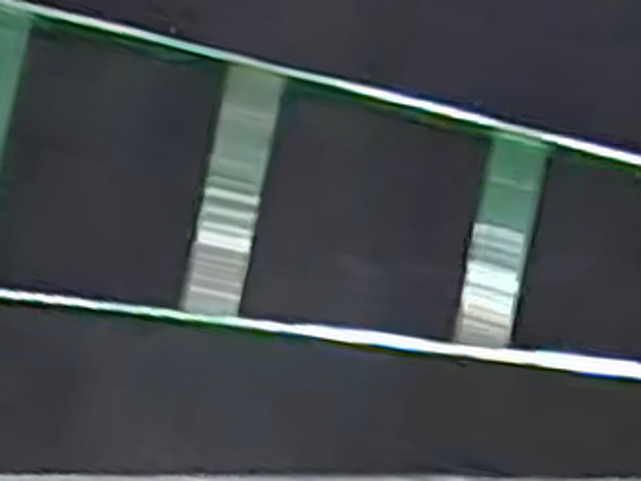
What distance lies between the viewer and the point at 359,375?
0.465 meters

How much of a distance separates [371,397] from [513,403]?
0.051m

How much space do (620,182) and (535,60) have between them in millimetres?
75

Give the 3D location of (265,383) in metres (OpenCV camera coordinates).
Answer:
(-0.019, 0.050, 0.464)

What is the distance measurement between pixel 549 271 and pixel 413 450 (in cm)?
9.0

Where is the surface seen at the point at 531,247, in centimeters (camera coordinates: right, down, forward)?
(6.9, 0.2, 42.5)

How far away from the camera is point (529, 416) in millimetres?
461

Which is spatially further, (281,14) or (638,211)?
(281,14)

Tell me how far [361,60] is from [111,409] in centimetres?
15.4

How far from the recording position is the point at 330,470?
18.48 inches

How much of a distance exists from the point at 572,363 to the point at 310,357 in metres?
0.096

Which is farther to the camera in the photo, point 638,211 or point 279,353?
point 279,353

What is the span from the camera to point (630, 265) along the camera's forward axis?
16.55 inches

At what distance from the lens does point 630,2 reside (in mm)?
476

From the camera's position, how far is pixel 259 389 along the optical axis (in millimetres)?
464

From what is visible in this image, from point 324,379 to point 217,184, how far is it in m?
0.082

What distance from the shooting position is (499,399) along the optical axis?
0.462m

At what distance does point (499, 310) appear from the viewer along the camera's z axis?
42.1 cm

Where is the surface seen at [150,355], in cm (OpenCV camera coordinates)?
(-5.8, 4.0, 46.0)

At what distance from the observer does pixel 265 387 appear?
1.524 ft
